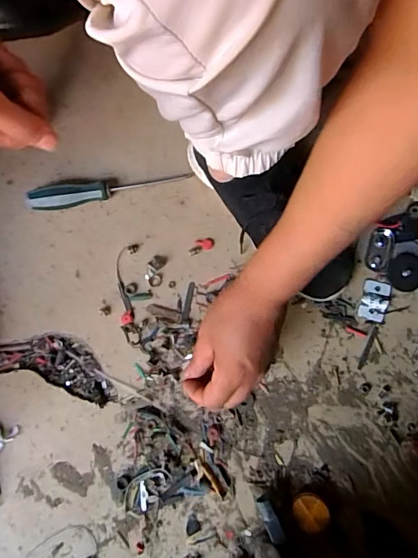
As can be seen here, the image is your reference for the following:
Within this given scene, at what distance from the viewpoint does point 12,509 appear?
45.2cm

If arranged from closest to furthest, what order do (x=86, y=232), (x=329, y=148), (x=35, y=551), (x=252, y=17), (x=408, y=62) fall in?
1. (x=252, y=17)
2. (x=408, y=62)
3. (x=329, y=148)
4. (x=35, y=551)
5. (x=86, y=232)

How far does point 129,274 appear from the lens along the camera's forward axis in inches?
20.05

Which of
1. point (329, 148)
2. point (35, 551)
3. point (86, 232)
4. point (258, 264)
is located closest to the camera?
point (329, 148)

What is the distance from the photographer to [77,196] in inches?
20.28

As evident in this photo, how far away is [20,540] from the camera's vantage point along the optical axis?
1.459ft

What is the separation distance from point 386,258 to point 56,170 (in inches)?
15.98

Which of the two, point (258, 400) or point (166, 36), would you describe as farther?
point (258, 400)

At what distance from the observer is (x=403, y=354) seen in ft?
1.566

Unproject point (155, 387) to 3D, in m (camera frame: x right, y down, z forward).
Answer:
(-0.058, 0.117, 0.478)

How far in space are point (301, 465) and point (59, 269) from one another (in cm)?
34.1

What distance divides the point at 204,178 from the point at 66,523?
39.5 centimetres

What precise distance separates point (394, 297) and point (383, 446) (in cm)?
15.8

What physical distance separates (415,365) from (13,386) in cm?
43.4

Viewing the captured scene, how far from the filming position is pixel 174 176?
0.541m

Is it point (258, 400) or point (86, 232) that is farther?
point (86, 232)

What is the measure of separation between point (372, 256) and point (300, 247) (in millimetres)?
216

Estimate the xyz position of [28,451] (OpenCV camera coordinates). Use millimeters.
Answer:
(-189, 181, 466)

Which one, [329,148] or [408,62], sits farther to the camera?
[329,148]

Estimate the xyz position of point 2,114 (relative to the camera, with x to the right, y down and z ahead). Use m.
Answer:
(-0.136, -0.109, 0.294)

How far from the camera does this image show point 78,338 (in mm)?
496

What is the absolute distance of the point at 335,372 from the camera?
0.476 m

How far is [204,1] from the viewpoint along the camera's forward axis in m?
0.142
